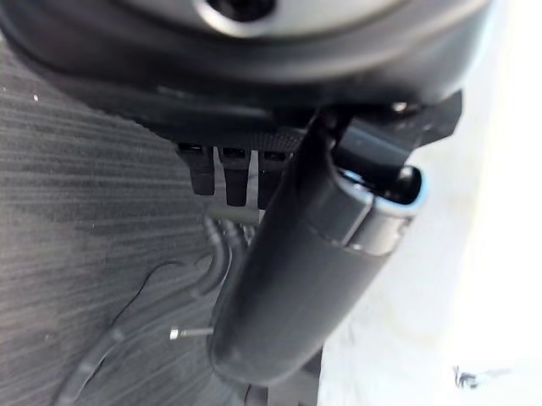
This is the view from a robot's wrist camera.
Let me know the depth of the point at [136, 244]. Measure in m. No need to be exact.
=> That's 0.77 meters.
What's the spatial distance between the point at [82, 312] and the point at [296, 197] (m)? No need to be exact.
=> My estimate is 0.85 meters.
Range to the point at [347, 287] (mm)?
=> I'd say 64 millimeters.
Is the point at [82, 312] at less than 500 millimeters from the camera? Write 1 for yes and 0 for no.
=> 0
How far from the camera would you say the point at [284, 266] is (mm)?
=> Somewhere near 64 millimeters.
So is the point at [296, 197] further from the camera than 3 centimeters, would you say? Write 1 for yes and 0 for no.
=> 1
